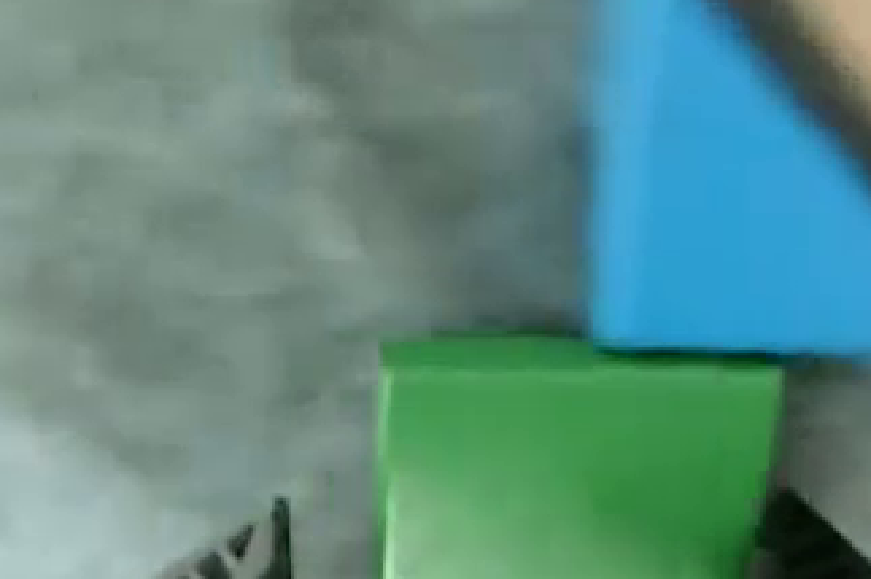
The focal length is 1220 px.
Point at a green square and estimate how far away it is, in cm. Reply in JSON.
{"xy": [573, 491], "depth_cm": 11.1}
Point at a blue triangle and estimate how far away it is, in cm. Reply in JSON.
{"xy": [748, 238], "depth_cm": 9.9}
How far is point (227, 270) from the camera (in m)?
0.110
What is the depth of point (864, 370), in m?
0.115
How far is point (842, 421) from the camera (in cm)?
11.8
